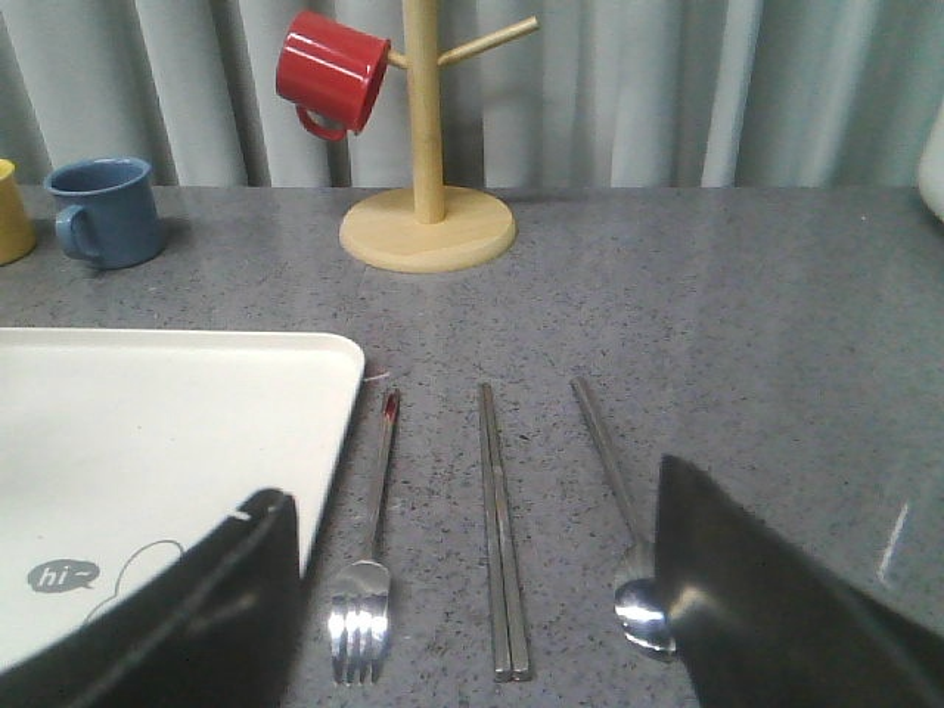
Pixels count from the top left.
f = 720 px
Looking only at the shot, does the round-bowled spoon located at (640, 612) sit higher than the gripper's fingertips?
No
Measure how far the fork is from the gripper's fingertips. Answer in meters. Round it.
Approximately 0.21 m
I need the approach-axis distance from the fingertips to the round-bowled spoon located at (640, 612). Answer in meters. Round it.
Approximately 0.15 m
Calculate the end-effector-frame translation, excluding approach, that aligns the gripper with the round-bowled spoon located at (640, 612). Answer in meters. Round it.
Right: 0.07 m; down: 0.15 m
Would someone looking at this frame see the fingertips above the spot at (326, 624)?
Yes
